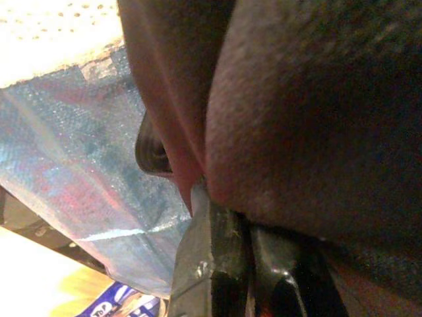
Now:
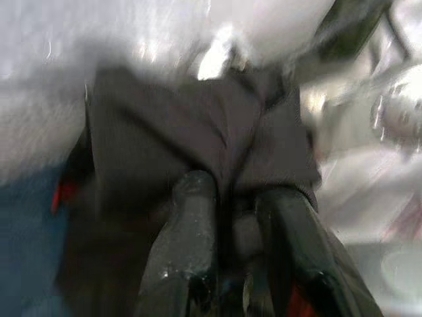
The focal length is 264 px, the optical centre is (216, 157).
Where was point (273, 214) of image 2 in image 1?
on the gripper
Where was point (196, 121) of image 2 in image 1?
moved
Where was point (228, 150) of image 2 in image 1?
moved
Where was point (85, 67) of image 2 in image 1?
out of view
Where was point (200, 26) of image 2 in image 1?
out of view
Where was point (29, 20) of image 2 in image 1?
out of view
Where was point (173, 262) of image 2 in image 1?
on the gripper
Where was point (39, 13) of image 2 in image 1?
out of view
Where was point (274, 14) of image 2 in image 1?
out of view
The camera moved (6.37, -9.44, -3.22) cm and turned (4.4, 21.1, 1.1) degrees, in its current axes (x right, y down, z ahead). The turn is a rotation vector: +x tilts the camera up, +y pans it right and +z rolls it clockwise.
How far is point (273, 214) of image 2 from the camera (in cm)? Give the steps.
In image 1: it moves with the camera, so can't triangulate
Depth ≈ 7.0 cm
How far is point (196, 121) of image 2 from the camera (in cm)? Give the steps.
In image 1: it moved, so can't triangulate
Depth ≈ 10.2 cm
